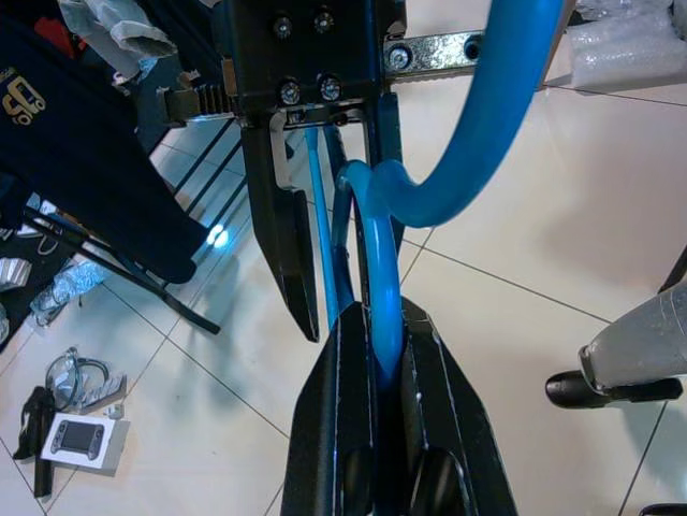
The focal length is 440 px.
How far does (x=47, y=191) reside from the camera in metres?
0.843

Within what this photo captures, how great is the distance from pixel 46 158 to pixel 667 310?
3.497 ft

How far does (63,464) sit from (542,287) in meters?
1.321

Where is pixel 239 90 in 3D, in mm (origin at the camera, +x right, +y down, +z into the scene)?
(-31, -48, 126)

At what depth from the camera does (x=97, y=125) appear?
37.87 inches

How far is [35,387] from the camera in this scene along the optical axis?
129.8 cm

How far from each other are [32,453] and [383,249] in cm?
152.8

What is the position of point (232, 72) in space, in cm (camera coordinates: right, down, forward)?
(-3.4, -5.4, 12.8)

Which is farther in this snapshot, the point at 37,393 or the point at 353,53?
the point at 37,393

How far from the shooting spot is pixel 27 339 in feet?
4.701

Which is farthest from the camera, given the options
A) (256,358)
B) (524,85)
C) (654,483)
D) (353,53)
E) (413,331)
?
(256,358)

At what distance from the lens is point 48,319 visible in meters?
1.437

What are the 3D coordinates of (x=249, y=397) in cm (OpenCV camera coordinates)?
(-24.2, 34.9, 108.1)

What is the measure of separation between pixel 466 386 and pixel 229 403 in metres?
1.123

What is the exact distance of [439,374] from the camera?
0.073 meters

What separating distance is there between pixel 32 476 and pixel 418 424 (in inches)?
60.58

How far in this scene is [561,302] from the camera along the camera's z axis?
95.1 centimetres

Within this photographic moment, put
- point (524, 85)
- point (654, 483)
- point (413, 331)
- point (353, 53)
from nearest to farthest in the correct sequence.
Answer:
point (524, 85)
point (413, 331)
point (353, 53)
point (654, 483)

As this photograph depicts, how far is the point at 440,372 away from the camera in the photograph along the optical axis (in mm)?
74

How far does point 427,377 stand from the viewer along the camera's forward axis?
0.072 metres

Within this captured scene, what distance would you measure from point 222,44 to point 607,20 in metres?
1.408

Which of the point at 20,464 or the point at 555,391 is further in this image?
the point at 20,464
